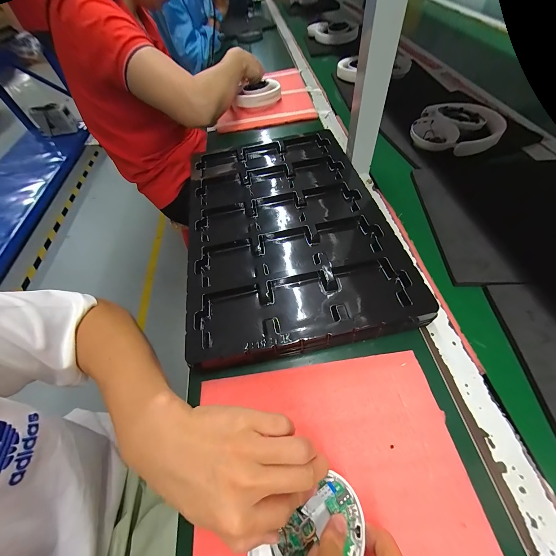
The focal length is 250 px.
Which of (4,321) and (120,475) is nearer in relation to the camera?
(4,321)

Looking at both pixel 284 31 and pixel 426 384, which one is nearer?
pixel 426 384

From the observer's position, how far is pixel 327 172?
506 millimetres

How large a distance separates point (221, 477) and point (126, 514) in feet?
0.902

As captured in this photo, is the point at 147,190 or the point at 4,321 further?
the point at 147,190

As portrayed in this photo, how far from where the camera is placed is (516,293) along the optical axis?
0.320m

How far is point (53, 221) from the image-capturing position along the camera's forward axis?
1717 mm

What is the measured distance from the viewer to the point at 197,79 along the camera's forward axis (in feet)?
1.749

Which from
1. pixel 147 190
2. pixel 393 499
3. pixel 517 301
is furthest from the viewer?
pixel 147 190

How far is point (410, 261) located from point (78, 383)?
0.441 metres

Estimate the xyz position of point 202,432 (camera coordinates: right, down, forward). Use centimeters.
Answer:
(-5.9, 11.9, 19.4)

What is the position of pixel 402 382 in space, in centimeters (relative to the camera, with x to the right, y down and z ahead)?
(13.9, 11.7, 28.0)

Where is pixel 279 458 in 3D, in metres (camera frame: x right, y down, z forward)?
(0.001, 0.133, 0.186)

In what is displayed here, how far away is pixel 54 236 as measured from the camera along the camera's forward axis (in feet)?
5.379

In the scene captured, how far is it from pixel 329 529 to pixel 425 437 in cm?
12.3

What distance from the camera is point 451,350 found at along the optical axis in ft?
0.988

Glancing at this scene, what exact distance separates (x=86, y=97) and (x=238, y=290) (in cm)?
66.1

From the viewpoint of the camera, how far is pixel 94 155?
2108mm

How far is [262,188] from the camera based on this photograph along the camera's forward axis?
0.512 metres

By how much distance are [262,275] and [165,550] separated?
0.375 m

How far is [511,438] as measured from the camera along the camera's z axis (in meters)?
0.249

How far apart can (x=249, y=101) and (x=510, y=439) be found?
804mm

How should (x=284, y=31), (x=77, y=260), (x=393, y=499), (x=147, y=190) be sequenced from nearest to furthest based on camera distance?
(x=393, y=499), (x=147, y=190), (x=284, y=31), (x=77, y=260)
